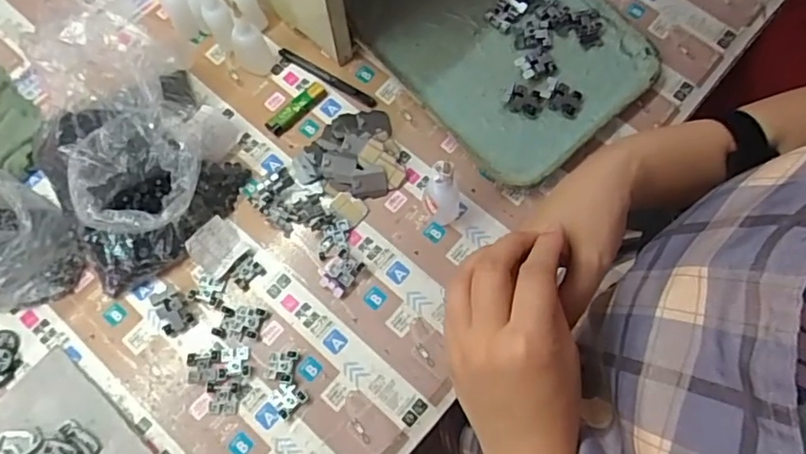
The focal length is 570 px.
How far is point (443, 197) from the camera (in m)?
0.567
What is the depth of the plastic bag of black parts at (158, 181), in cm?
60.0
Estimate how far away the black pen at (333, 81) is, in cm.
68.0
